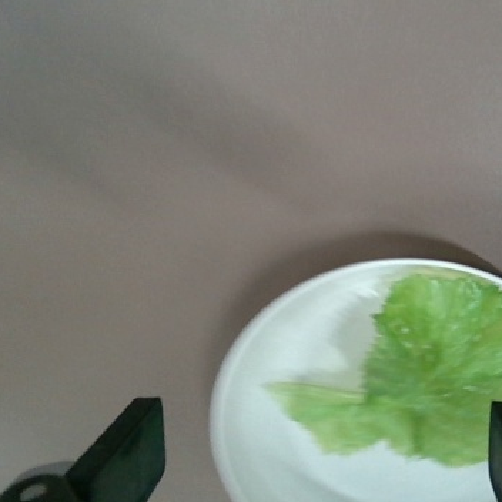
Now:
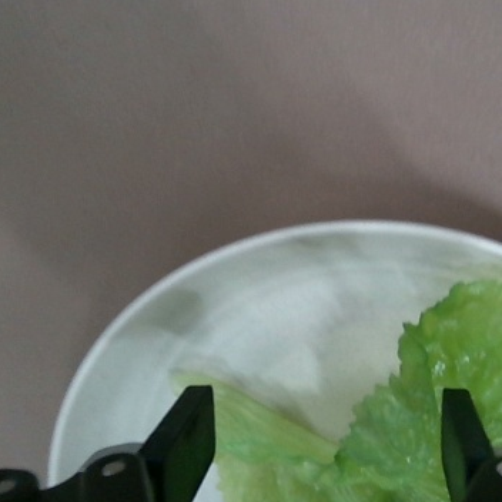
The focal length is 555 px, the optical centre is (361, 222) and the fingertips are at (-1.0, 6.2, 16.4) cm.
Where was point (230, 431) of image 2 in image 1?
[306, 407]
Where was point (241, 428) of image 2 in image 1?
[312, 403]
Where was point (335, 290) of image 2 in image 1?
[334, 309]
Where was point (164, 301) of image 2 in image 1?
[249, 350]
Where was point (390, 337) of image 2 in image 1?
[372, 323]
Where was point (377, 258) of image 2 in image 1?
[347, 285]
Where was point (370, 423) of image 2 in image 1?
[373, 372]
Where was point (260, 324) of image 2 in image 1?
[301, 342]
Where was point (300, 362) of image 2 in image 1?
[329, 354]
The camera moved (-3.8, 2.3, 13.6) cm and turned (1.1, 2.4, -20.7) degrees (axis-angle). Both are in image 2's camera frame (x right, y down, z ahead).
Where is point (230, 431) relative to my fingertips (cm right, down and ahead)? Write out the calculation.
Match in image 1: (306, 407)
Lens distortion: small
With the camera's turn undone = (306, 407) rotated by (-1.1, -2.4, 20.7) degrees = (218, 384)
Shift in y = 384 - 431 = -47 px
Pixels from centre = 384 - 222 = 162 px
Depth = (focal length * move down - pixels from centre * move ahead) / shift = (555 * 2.3 - 162 * 13.6) / (-47) = (1276.5 - 2203.2) / (-47) = -926.7 / (-47) = 19.7 cm
Right of the camera = (x - centre x) * depth / focal length = (230 - 361) * 19.7 / 555 = -4.6 cm
Down from the camera = (y - centre y) * depth / focal length = (431 - 222) * 19.7 / 555 = 7.4 cm
From the fingertips = (right, down, depth) - fingertips = (-4.6, 7.4, 19.7) - (-1.0, 6.2, 16.4) = (-3.6, 1.2, 3.3) cm
Between the fingers? no
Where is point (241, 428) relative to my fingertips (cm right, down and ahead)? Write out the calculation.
Match in image 1: (312, 403)
Lens distortion: small
With the camera's turn undone = (312, 403) rotated by (-1.1, -2.4, 20.7) degrees = (225, 382)
Shift in y = 382 - 428 = -46 px
Pixels from centre = 382 - 222 = 160 px
Depth = (focal length * move down - pixels from centre * move ahead) / shift = (555 * 2.3 - 160 * 13.6) / (-46) = (1276.5 - 2176) / (-46) = -899.5 / (-46) = 19.6 cm
Right of the camera = (x - centre x) * depth / focal length = (241 - 361) * 19.6 / 555 = -4.2 cm
Down from the camera = (y - centre y) * depth / focal length = (428 - 222) * 19.6 / 555 = 7.3 cm
From the fingertips = (right, down, depth) - fingertips = (-4.2, 7.3, 19.6) - (-1.0, 6.2, 16.4) = (-3.2, 1.1, 3.2) cm
Between the fingers? no
